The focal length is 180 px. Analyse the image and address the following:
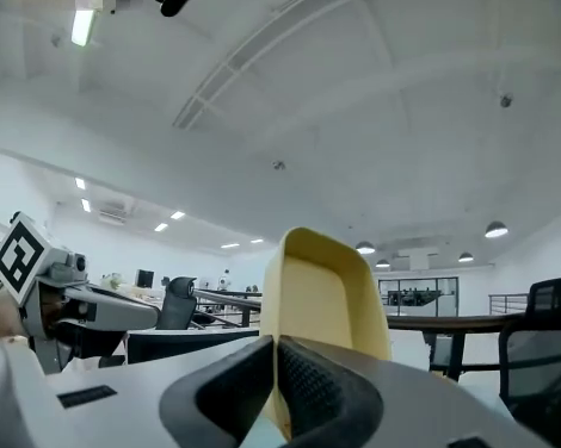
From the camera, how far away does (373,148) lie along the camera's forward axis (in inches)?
111.34

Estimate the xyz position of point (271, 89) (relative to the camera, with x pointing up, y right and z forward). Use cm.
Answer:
(183.2, -12.1, 219.7)

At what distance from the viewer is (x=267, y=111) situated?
2.49 metres

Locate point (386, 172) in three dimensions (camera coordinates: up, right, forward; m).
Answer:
(1.052, 2.040, 3.197)

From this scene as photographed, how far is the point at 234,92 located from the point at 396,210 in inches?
165.13

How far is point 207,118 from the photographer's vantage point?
2.50 m

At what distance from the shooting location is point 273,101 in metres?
2.35

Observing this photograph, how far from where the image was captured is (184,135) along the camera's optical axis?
2.52m

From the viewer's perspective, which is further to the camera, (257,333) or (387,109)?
(387,109)

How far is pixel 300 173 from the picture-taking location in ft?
11.58

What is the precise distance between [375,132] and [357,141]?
1.044 ft

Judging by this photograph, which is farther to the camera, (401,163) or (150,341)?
(401,163)

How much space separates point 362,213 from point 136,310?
479.2 cm

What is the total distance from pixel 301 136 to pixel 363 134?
1.00m

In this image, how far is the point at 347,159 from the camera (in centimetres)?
310.7

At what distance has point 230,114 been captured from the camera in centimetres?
252.6

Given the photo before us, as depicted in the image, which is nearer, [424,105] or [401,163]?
[424,105]

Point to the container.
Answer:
(324, 287)
